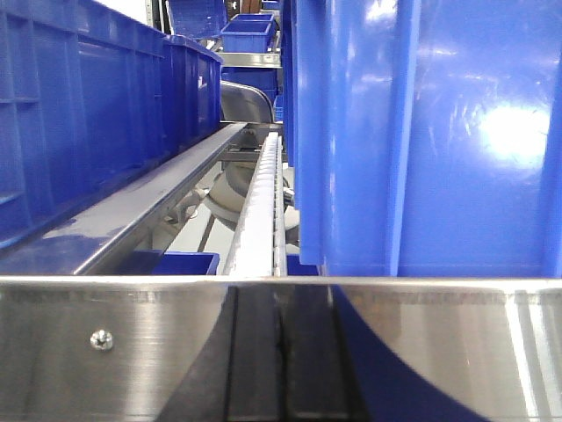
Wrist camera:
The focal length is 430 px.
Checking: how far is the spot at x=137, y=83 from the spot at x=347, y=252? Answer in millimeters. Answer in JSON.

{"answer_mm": 354}

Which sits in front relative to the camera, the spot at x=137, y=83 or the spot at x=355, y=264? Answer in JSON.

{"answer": "spot at x=355, y=264"}

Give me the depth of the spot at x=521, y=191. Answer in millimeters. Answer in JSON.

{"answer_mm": 194}

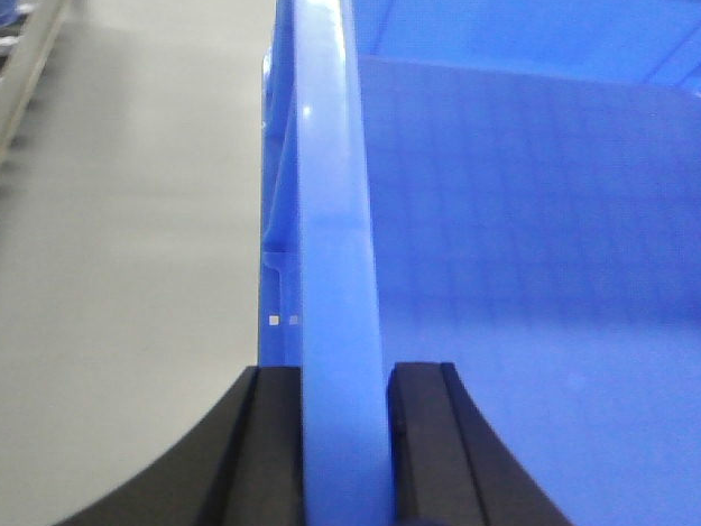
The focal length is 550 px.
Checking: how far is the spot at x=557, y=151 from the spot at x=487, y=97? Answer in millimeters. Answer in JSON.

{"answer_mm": 55}

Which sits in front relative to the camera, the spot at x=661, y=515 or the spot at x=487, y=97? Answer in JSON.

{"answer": "spot at x=661, y=515"}

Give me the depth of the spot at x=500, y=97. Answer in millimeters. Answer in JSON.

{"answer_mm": 344}

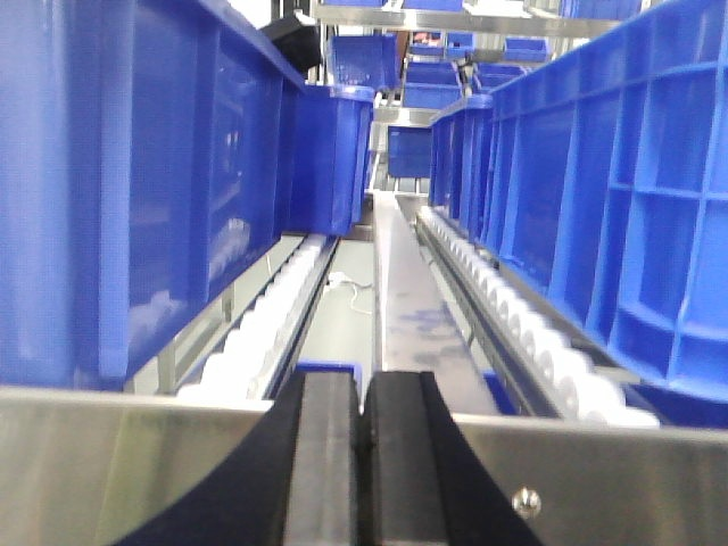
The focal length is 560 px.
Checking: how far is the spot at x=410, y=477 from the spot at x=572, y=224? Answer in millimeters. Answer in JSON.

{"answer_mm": 306}

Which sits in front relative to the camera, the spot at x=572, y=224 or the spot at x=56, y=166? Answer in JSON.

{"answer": "spot at x=56, y=166"}

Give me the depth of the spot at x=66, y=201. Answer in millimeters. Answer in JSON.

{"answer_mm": 197}

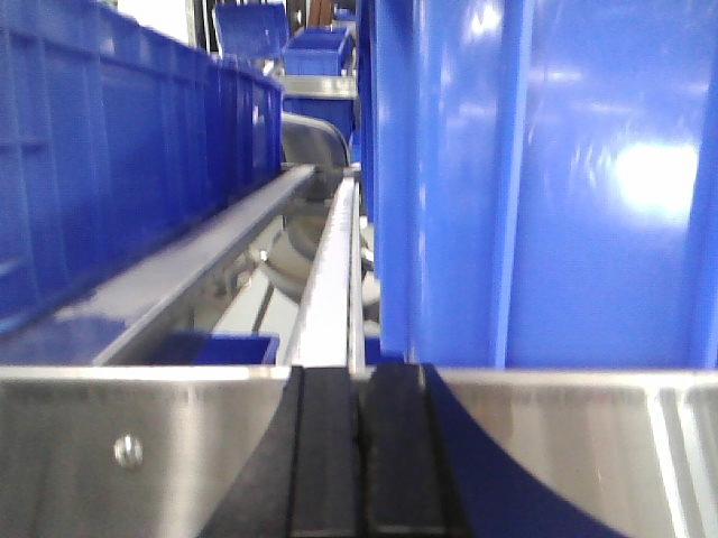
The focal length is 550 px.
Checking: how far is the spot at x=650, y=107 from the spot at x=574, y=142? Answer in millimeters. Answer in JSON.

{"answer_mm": 23}

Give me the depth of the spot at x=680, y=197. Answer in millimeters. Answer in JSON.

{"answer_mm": 190}

